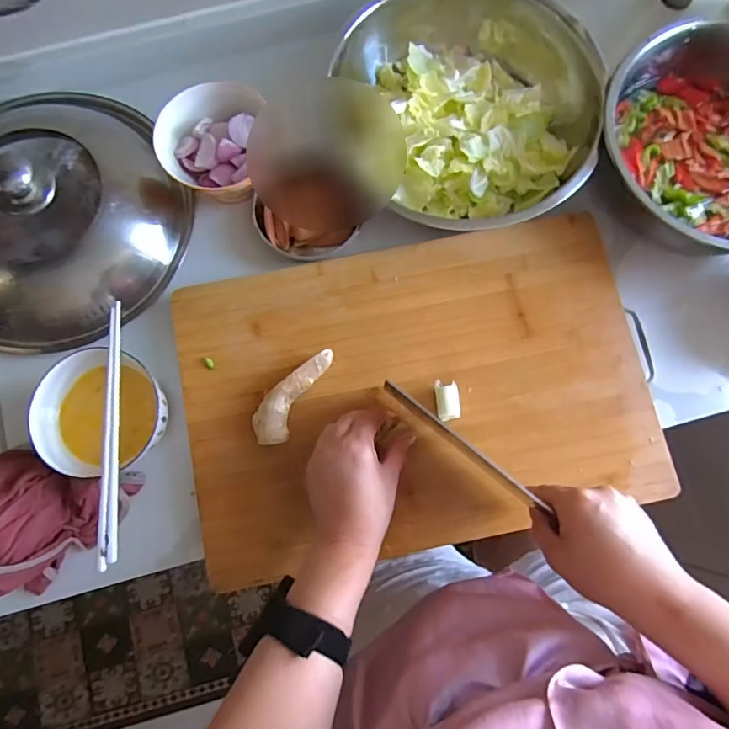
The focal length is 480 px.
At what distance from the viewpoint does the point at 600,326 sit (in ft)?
1.70

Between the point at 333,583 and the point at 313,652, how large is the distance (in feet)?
0.16

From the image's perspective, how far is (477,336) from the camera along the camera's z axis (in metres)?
0.51

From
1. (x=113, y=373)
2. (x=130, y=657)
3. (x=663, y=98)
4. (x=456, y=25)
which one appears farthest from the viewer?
(x=130, y=657)

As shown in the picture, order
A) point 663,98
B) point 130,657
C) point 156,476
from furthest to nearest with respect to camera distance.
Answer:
point 130,657 > point 663,98 > point 156,476

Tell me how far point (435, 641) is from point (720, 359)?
1.458ft

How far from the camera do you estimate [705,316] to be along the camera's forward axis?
0.55m

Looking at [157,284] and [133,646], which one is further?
[133,646]

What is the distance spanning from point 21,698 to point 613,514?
1.42 metres

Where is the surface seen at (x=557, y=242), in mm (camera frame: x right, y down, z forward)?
(216, -138, 538)

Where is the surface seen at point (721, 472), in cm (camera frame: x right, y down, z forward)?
(83.0, 25.2, 112.9)

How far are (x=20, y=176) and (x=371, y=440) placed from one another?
44.1 centimetres

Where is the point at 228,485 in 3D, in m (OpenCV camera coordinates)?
(-0.138, 0.122, 0.478)

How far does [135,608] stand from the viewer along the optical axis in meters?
1.16

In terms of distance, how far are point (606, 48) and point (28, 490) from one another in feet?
3.07

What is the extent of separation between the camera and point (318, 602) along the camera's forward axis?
357 mm

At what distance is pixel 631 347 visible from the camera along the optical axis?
1.703 ft

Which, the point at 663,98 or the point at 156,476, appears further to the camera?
the point at 663,98

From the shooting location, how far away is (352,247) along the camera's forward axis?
0.54m

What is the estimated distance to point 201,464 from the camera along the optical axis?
48.1 cm

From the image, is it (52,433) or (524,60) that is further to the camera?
(524,60)

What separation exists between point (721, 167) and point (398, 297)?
386 mm

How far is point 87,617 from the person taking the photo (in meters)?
1.14
